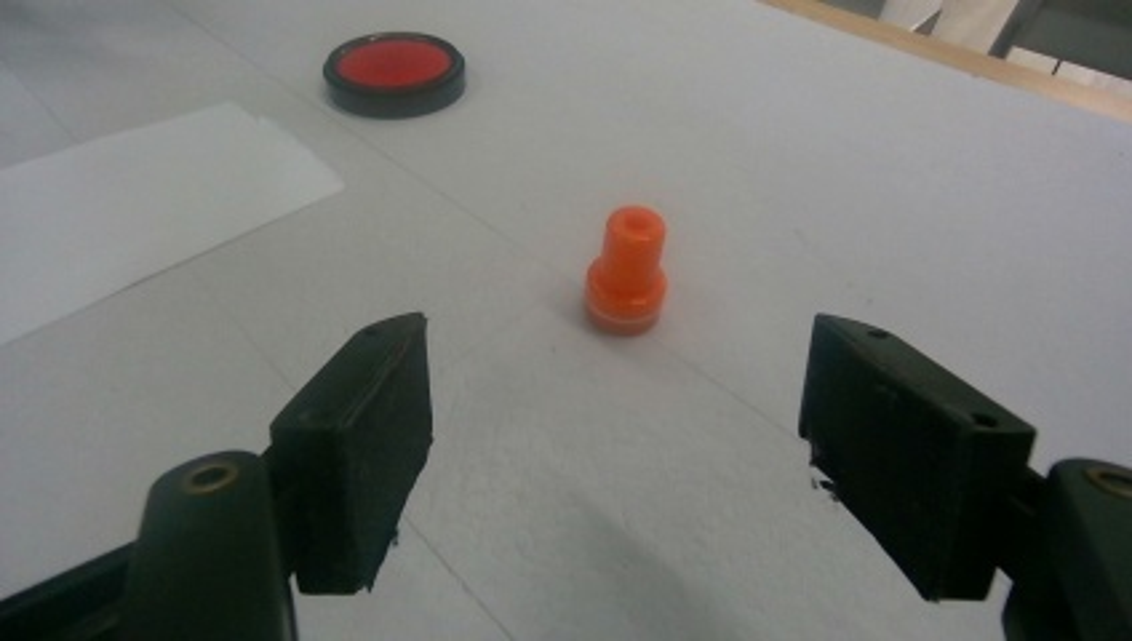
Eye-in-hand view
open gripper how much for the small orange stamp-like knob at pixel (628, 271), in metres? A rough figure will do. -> Approx. 0.02m.
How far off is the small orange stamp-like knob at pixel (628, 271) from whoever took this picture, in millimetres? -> Approx. 173mm.
